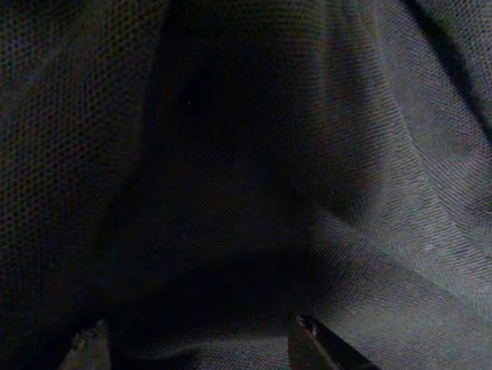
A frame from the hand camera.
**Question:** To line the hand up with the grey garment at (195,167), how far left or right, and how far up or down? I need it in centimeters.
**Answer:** left 0.0 cm, up 4.1 cm

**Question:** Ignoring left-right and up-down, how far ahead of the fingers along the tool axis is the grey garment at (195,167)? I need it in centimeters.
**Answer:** 1.4 cm

